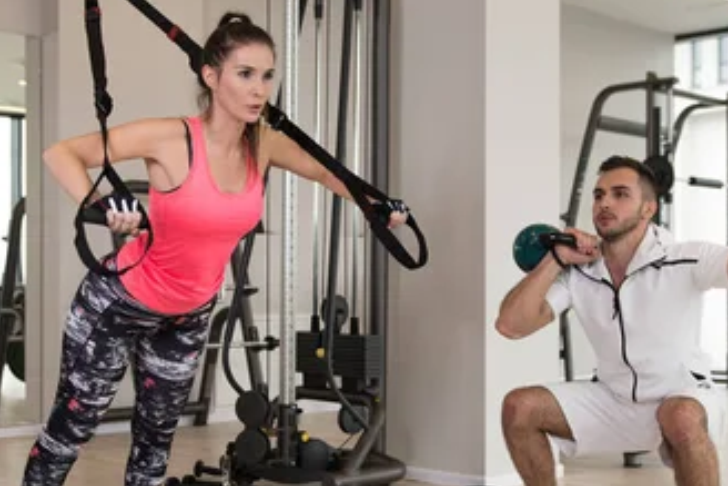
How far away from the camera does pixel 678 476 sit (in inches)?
99.6

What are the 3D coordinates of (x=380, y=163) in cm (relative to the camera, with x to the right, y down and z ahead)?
(6, -29, 401)

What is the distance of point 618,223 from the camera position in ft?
8.77

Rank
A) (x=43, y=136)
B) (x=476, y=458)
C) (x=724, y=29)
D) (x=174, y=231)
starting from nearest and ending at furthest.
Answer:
(x=174, y=231) → (x=476, y=458) → (x=43, y=136) → (x=724, y=29)

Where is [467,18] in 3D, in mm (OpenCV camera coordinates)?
(363, -787, 3965)

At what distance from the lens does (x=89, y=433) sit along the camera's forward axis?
8.19 ft

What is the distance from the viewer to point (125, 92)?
5477mm

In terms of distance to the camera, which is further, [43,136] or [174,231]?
[43,136]

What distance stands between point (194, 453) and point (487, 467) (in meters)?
1.45

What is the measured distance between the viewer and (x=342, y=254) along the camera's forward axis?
168 inches

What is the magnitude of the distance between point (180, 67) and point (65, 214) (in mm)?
972

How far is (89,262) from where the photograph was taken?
2274mm

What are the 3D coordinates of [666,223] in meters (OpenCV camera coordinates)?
(2.15, -0.14, 7.93)

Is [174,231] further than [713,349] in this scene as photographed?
No

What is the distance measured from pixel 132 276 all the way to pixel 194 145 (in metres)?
0.31

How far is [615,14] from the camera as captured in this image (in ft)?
28.7

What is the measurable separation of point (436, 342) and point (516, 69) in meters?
1.02

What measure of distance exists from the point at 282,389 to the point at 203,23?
2804mm

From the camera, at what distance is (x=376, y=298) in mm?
3930

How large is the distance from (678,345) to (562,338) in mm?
2372

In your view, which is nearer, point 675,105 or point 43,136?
point 43,136

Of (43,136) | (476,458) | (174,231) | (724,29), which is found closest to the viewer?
(174,231)

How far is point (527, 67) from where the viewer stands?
4.07 meters
